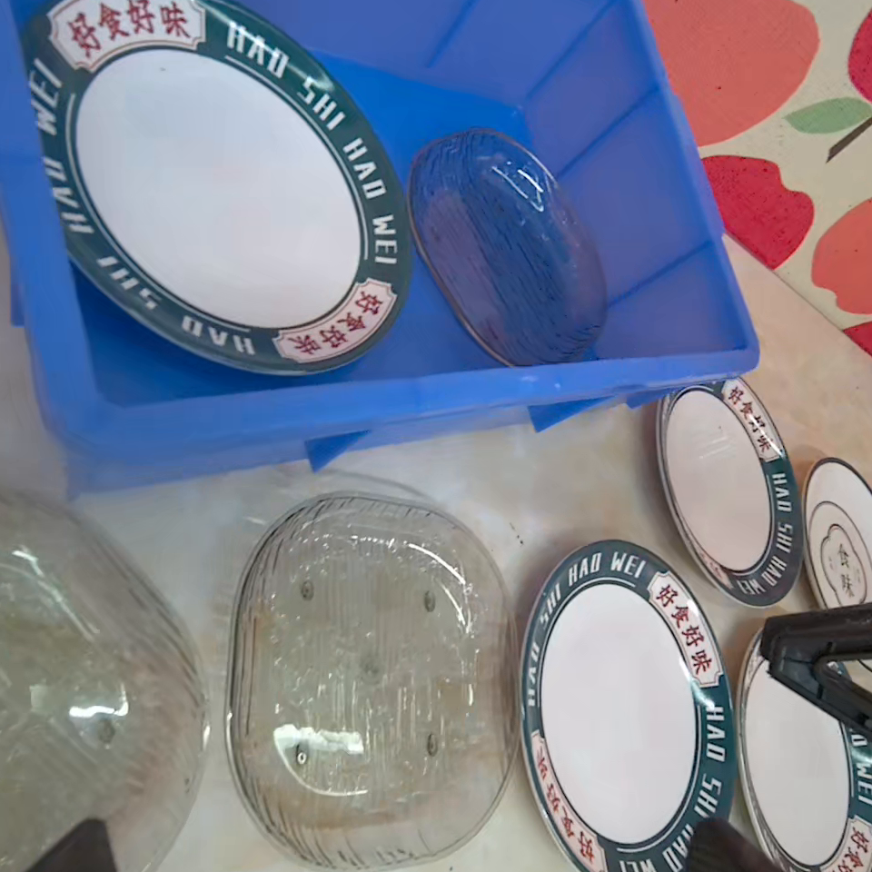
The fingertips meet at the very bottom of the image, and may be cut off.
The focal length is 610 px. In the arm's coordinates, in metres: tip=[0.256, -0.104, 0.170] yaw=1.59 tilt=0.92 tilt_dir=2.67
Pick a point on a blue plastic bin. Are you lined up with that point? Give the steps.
Blue plastic bin: pixel (395, 407)
Spot straight below the gripper: (165, 769)
Error right in the image ≈ 0.040 m
Error up in the image ≈ 0.107 m
Image right, in the arm's axes = (cos(yaw), sin(yaw)) = (cos(1.59), sin(1.59)) = (-0.019, 1.000)
Image up, in the arm's axes = (-sin(yaw), cos(yaw)) = (-1.000, -0.019)
Move = error right * image right + error up * image up = 0.040 * (-0.019, 1.000) + 0.107 * (-1.000, -0.019) = (-0.108, 0.038) m
Goal = tip + move = (0.256, -0.104) + (-0.108, 0.038) = (0.148, -0.066) m
Distance to move = sqrt((-0.108)^2 + 0.038^2) = 0.114 m
Lined up (within 0.02 m)? 0.114 >= 0.02, so no
